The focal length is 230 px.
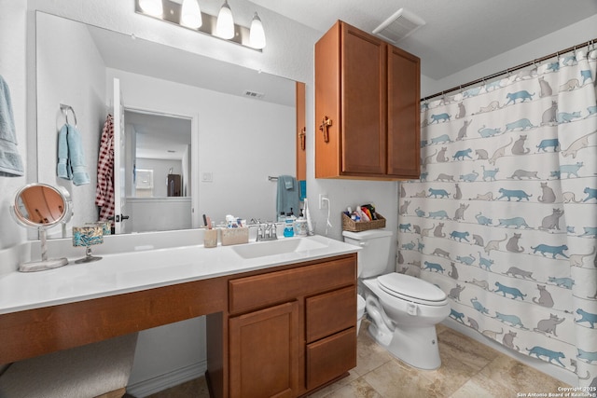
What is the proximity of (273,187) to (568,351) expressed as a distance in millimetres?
2042

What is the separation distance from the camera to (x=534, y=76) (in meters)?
1.48

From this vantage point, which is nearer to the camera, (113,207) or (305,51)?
(113,207)

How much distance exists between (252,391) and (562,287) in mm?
1862

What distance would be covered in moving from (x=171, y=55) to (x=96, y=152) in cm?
66

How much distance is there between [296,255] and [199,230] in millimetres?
619

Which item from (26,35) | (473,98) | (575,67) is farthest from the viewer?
(473,98)

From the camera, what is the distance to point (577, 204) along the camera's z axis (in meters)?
1.26

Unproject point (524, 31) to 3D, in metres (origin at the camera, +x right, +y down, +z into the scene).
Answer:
(1.68, -1.25, 1.71)

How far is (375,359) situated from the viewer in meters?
1.60

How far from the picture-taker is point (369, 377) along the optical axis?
144cm

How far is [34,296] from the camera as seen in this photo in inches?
26.5

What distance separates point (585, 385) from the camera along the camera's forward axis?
122 centimetres

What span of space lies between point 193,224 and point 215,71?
3.08ft

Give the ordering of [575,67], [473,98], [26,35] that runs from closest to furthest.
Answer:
[26,35], [575,67], [473,98]

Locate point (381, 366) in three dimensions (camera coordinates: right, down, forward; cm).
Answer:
(55, 112, 153)

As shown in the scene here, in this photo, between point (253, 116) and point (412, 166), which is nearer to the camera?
point (253, 116)

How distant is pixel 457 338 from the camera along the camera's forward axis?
183 centimetres

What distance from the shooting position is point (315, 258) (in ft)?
3.78

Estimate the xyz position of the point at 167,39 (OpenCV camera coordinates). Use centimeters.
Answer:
(-72, -88, 127)

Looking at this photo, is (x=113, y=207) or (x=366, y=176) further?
(x=366, y=176)

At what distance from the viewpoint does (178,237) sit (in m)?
1.30

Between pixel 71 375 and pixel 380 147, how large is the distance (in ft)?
6.16
